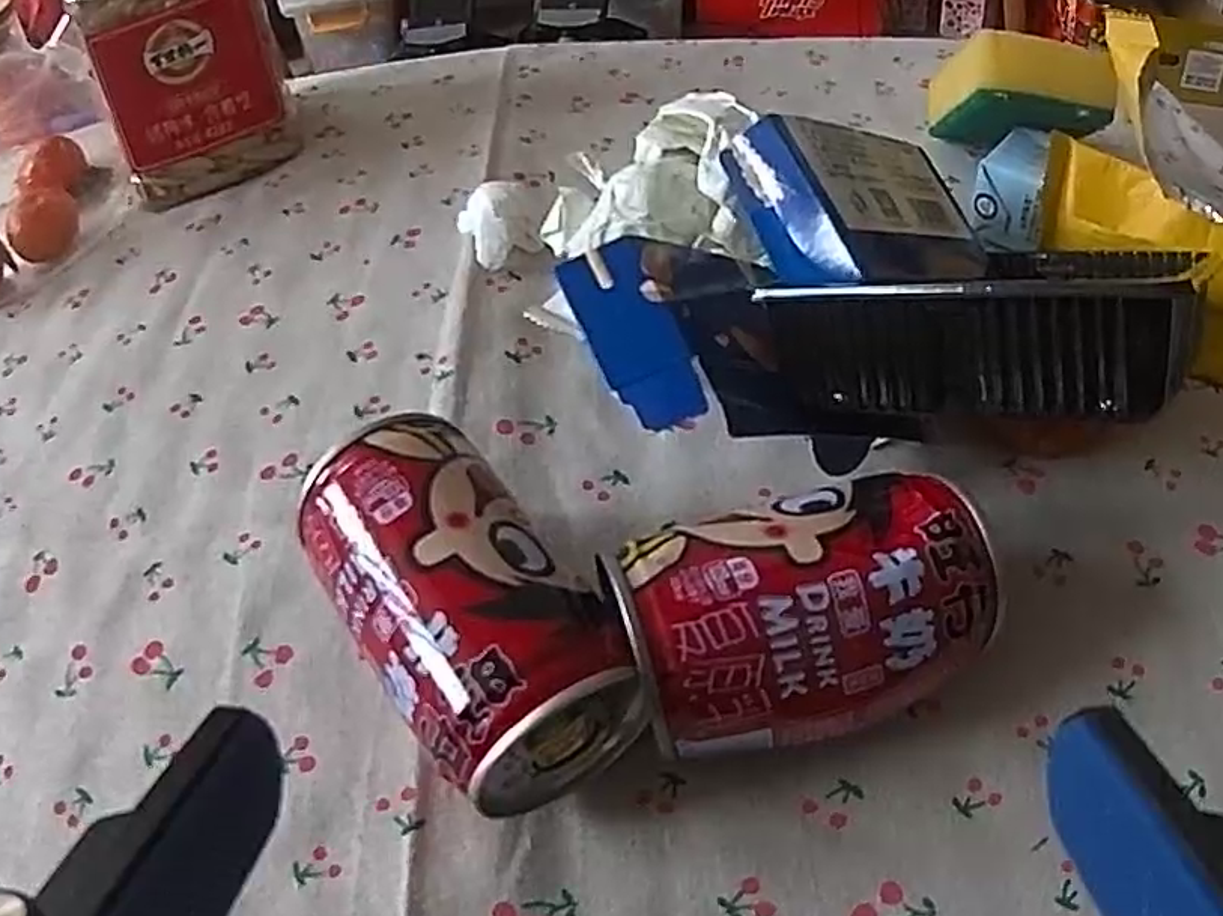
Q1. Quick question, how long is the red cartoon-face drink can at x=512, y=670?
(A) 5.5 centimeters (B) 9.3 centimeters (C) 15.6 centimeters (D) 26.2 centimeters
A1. (B) 9.3 centimeters

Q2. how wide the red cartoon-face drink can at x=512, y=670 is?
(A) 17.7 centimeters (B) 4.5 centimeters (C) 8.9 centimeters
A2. (B) 4.5 centimeters

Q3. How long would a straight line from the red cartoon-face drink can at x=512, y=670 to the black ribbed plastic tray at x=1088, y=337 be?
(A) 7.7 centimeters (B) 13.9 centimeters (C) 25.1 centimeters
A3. (B) 13.9 centimeters

